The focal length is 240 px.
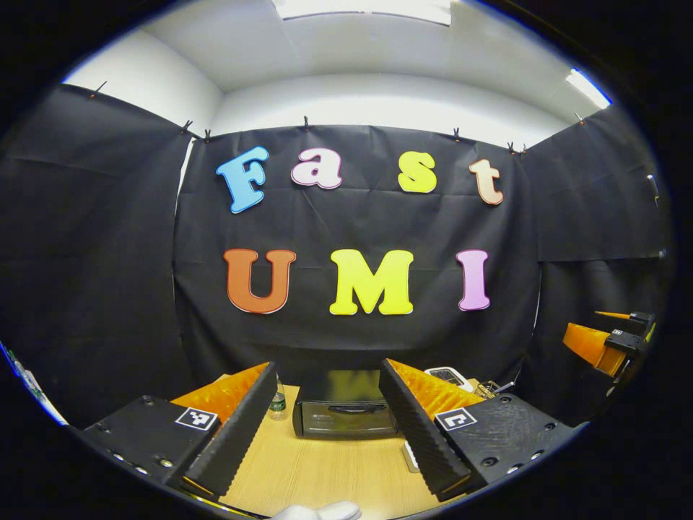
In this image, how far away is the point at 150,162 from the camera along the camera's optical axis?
2.016 feet

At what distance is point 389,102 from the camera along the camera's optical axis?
3.340ft

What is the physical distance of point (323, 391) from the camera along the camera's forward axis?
493 mm

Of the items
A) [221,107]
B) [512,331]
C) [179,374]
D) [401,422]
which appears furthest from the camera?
[221,107]

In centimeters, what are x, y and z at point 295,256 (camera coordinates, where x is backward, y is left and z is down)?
(-90.5, 20.3, -1.9)

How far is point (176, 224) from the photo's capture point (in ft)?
2.64

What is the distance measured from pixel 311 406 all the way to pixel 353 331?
44.5 cm

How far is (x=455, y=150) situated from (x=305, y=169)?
2.508 feet

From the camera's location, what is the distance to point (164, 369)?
636mm

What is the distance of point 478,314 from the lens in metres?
0.86

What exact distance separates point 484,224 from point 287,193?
2.911ft

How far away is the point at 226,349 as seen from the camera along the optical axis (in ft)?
2.66

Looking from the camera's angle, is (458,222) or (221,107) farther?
(221,107)

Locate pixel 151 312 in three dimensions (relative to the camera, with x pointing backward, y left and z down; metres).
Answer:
(-0.648, 0.768, 0.233)

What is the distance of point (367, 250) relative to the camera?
36.64 inches

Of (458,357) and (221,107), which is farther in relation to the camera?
(221,107)

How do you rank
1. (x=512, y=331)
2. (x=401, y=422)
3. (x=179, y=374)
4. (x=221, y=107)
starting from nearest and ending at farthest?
(x=401, y=422) → (x=179, y=374) → (x=512, y=331) → (x=221, y=107)

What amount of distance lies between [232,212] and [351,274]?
1.960 ft

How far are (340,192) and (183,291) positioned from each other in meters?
0.83

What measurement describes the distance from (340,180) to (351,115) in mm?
503

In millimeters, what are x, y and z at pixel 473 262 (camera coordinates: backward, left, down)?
(-883, -545, 9)

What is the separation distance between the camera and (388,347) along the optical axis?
33.08 inches
